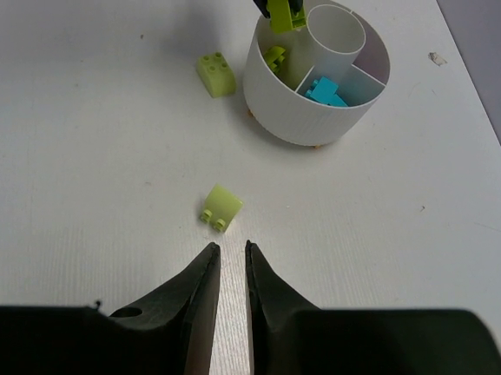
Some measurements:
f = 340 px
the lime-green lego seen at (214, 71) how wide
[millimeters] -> 35 mm
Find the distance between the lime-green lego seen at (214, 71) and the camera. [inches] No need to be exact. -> 16 in
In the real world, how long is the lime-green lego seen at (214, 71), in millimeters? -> 50 mm
